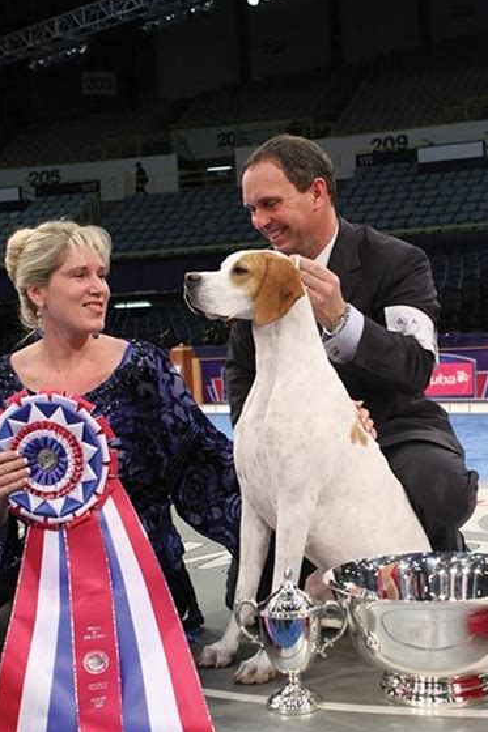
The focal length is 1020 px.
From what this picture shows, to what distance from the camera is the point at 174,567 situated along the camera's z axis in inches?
102

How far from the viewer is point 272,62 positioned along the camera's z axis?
2507cm

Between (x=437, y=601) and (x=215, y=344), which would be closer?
(x=437, y=601)

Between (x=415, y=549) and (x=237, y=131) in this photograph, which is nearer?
(x=415, y=549)

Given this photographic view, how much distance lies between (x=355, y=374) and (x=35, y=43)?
21.2 meters

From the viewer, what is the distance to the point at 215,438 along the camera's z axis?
2.61 m

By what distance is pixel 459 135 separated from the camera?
20083 mm

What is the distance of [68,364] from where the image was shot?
2497mm

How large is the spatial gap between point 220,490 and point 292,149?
879 millimetres

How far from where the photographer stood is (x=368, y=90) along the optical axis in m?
23.1

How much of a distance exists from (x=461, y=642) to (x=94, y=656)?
747 millimetres

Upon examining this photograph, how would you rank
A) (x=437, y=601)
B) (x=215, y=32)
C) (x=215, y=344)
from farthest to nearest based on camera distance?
(x=215, y=32), (x=215, y=344), (x=437, y=601)

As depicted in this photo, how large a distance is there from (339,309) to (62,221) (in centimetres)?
75

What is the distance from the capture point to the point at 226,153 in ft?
77.5

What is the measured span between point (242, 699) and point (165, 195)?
2021cm

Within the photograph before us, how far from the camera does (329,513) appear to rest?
2197 mm

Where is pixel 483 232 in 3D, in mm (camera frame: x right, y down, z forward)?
(3879, -2173, 16507)

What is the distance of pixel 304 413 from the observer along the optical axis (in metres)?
2.11

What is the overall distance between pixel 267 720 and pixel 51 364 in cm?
99

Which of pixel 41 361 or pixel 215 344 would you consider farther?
pixel 215 344

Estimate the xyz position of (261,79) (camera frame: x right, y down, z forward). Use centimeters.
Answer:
(42, -705, 2517)

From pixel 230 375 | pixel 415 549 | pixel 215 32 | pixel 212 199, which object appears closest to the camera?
pixel 415 549

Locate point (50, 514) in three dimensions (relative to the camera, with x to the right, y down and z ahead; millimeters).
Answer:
(-423, 325, 2243)
